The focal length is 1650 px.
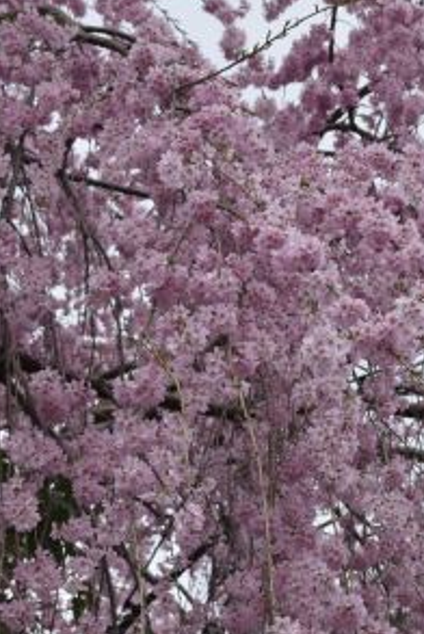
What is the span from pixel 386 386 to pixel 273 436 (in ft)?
1.16

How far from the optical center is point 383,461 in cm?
312

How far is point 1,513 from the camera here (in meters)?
2.70

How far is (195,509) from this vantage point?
99.9 inches

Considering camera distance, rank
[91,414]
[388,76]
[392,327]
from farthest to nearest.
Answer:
[388,76] > [91,414] > [392,327]

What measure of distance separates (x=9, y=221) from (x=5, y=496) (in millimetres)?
635

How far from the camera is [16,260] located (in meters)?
3.05

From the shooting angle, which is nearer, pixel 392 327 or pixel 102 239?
pixel 392 327

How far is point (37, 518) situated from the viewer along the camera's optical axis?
2.66 meters

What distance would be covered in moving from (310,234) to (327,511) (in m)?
0.48

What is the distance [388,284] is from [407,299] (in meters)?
0.31

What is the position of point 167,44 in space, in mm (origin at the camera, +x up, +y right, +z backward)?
(542, -88, -3308)

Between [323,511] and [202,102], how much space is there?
77 centimetres

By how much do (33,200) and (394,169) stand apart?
73 cm

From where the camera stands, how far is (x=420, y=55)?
4036 mm

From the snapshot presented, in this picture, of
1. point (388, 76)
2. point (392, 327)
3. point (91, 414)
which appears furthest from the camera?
point (388, 76)

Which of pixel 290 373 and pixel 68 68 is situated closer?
pixel 290 373

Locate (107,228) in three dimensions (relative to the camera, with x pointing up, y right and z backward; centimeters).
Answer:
(16, -19, -294)

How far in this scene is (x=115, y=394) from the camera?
8.94 ft

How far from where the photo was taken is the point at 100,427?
300 centimetres

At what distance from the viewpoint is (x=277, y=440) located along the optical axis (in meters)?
2.64

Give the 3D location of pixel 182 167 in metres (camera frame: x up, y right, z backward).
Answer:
(0.25, -0.05, -2.76)

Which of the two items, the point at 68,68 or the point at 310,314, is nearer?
the point at 310,314
